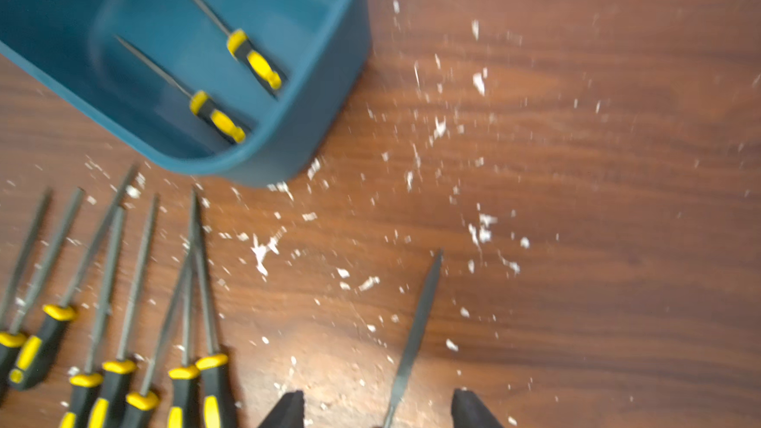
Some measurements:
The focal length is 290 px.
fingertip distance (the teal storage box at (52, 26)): 34 cm
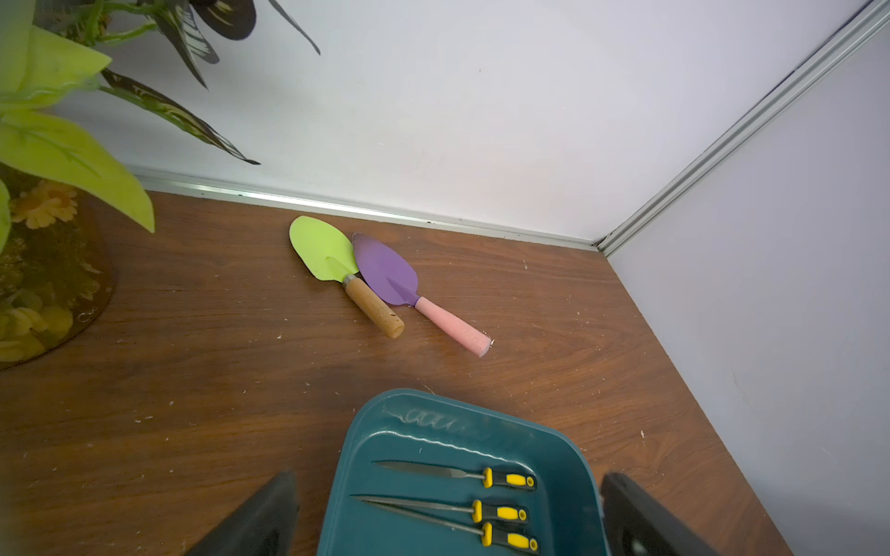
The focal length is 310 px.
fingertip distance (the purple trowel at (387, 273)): 32 cm
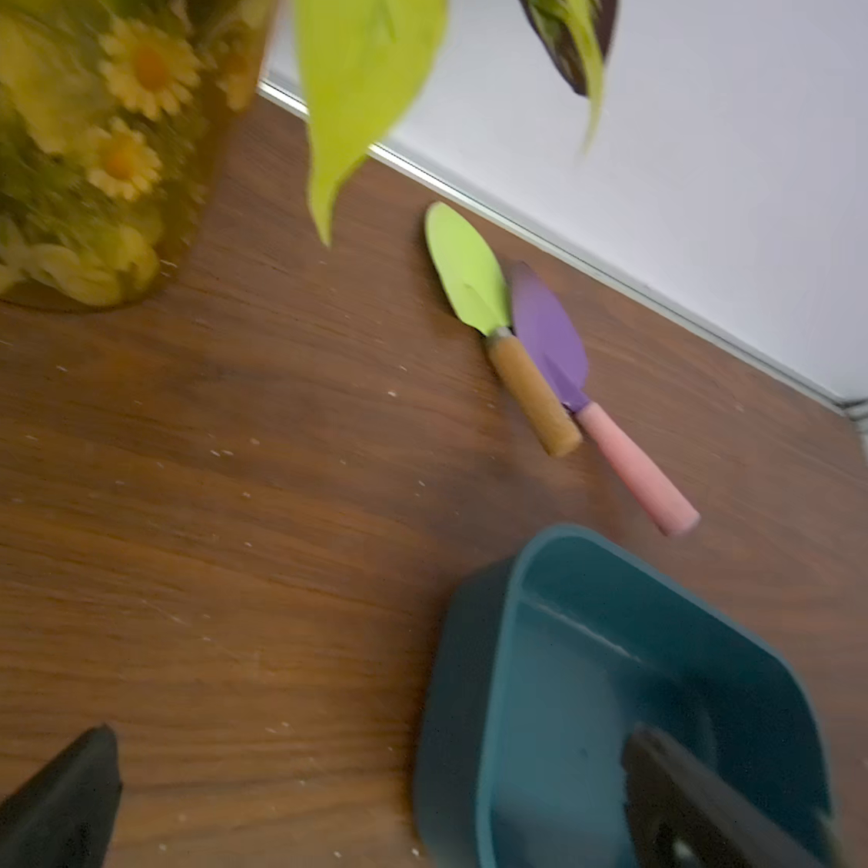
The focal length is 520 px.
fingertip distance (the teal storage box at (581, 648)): 26 cm
